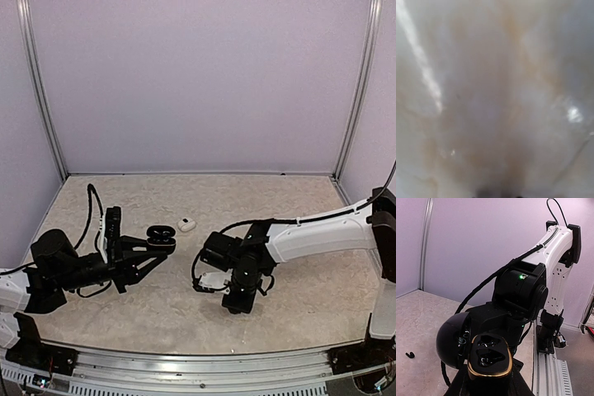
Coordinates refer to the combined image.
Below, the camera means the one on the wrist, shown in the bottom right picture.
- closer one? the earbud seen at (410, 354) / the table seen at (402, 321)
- the earbud
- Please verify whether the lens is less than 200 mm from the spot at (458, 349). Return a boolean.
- true
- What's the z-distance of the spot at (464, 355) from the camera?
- 83 mm
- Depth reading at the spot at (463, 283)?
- 826 mm
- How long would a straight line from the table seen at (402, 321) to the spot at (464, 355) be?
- 532 mm
